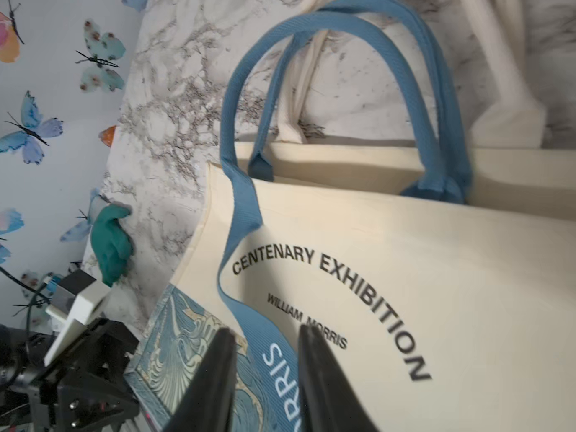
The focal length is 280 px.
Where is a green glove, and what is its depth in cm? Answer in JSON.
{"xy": [111, 242], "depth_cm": 52.7}
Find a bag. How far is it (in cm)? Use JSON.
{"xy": [485, 317], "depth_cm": 13.9}
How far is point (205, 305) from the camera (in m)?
0.289
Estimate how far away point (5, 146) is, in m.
0.576
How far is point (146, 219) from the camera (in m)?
0.485
